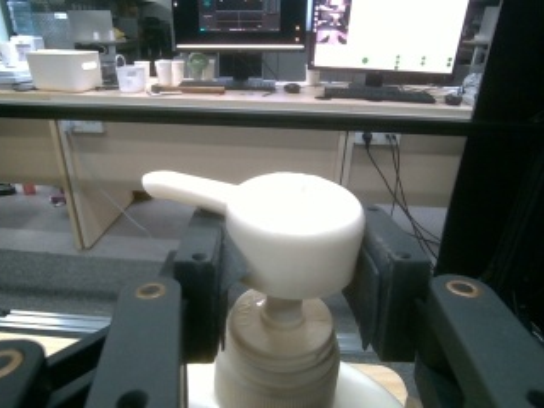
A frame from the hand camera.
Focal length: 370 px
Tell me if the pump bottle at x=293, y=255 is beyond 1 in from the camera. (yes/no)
yes

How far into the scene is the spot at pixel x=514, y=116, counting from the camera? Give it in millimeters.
The spot at pixel x=514, y=116 sits about 1000 mm away.

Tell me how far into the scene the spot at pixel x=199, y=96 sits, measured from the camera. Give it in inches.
Its depth is about 59.2 in.

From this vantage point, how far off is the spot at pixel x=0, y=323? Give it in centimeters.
Close to 124.5 cm.

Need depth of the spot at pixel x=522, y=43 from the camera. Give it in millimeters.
It's about 932 mm away.

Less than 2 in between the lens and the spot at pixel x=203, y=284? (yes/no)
no

